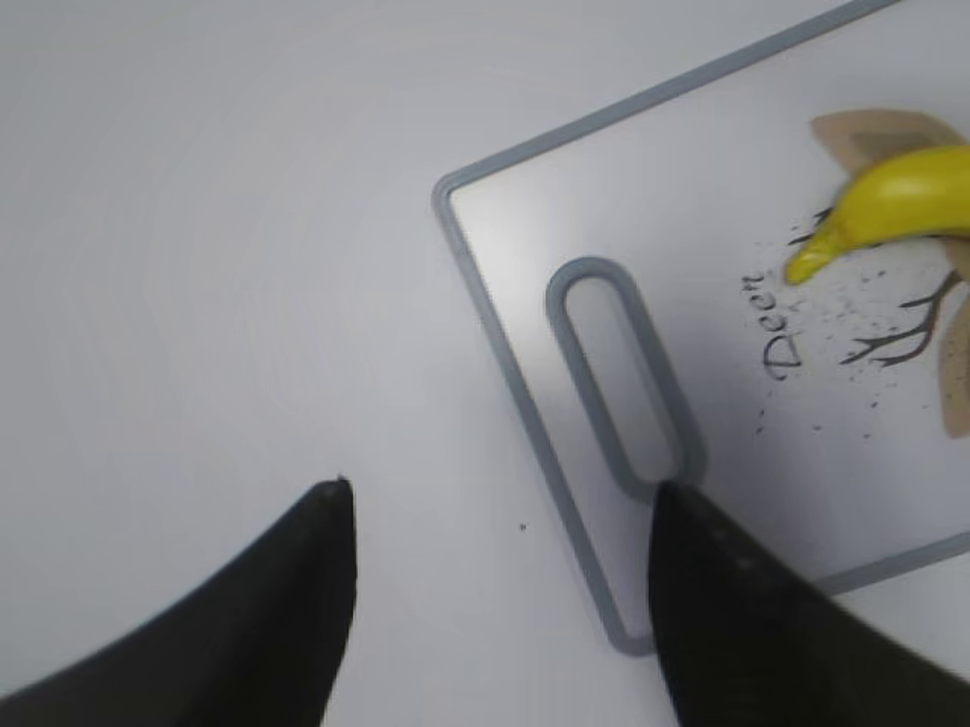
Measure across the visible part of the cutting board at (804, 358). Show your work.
Real span ≈ 22.2 cm
Opposite edges: (689, 74), (891, 574)
Span in the image = √((891 - 689)² + (574 - 74)²) = 539 px
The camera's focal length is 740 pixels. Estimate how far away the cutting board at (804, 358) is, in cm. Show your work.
Depth = focal length × real span / span in the image = 740 × 22.2 / 539 = 30.5 cm
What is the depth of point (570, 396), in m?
0.319
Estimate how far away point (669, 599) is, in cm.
10.8
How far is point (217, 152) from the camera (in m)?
0.336
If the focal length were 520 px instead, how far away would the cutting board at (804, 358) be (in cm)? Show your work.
Depth = focal length × real span / span in the image = 520 × 22.2 / 539 = 21.4 cm
